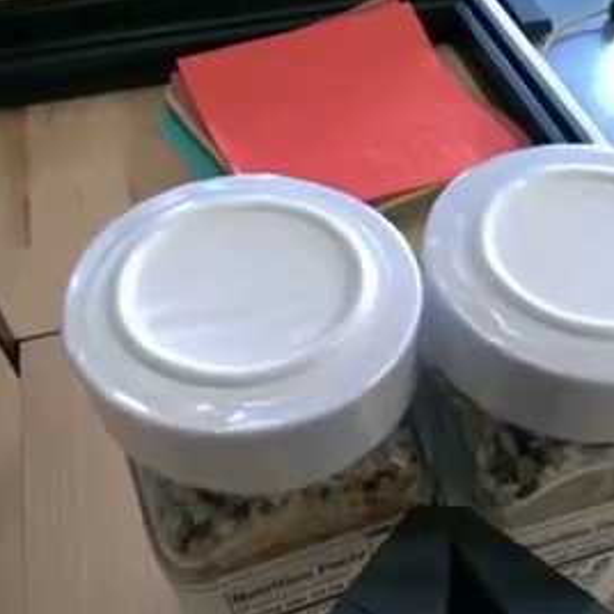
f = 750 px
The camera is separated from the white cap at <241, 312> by 9cm.
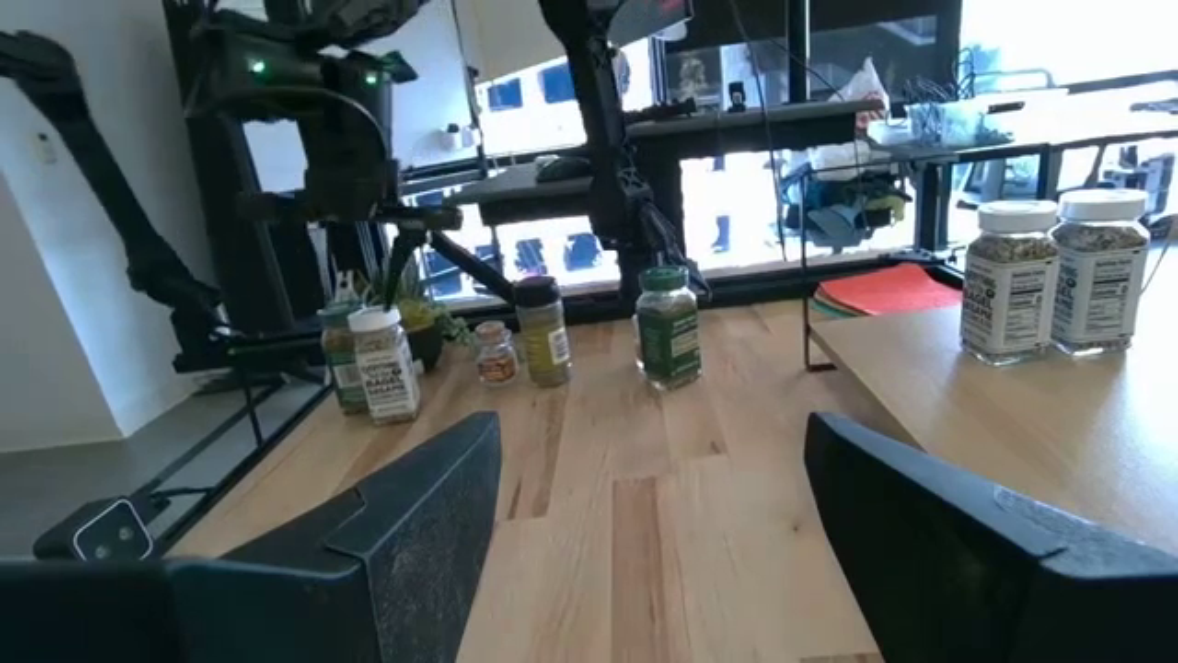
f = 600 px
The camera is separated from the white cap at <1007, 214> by 39cm.
